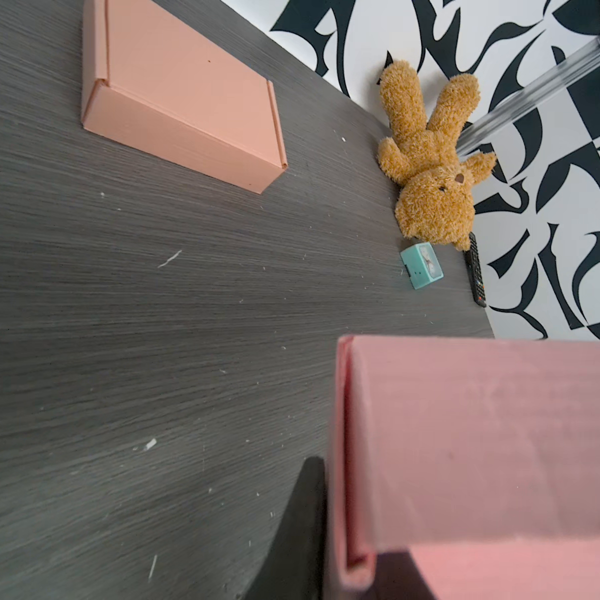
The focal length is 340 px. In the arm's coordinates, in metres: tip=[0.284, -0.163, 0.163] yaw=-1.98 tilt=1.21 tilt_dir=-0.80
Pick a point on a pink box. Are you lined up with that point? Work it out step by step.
Pink box: at (561, 469)
Spot straight below the gripper: (332, 480)
Offset right in the image: about -0.009 m (as if seen from straight overhead; perspective puts the point's pixel right of the landing spot)
Offset up in the image: about -0.003 m
Image right, in the arm's axes = (cos(yaw), sin(yaw)) = (cos(-1.98), sin(-1.98)) = (-0.398, -0.917)
Image up, in the arm's axes = (-sin(yaw), cos(yaw)) = (0.917, -0.398)
Move = offset right * image right + offset up * image up = -0.009 * (-0.398, -0.917) + (-0.003) * (0.917, -0.398) = (0.001, 0.009) m
Goal = tip + move = (0.284, -0.163) + (0.001, 0.009) = (0.285, -0.154) m
Distance to move = sqrt(0.001^2 + 0.009^2) = 0.009 m
Lined up (within 0.02 m)? 0.009 < 0.02, so yes
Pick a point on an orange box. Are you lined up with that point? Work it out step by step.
Orange box: at (174, 98)
Spot straight below the gripper: (332, 480)
Offset right in the image: about -0.061 m
Offset up in the image: about 0.234 m
Image right, in the arm's axes = (cos(yaw), sin(yaw)) = (cos(-1.98), sin(-1.98)) = (-0.398, -0.917)
Image up, in the arm's axes = (-sin(yaw), cos(yaw)) = (0.917, -0.398)
Move = offset right * image right + offset up * image up = -0.061 * (-0.398, -0.917) + 0.234 * (0.917, -0.398) = (0.239, -0.037) m
Goal = tip + move = (0.284, -0.163) + (0.239, -0.037) = (0.523, -0.200) m
Distance to move = sqrt(0.239^2 + (-0.037)^2) = 0.242 m
Lined up (within 0.02 m)? 0.242 >= 0.02, so no
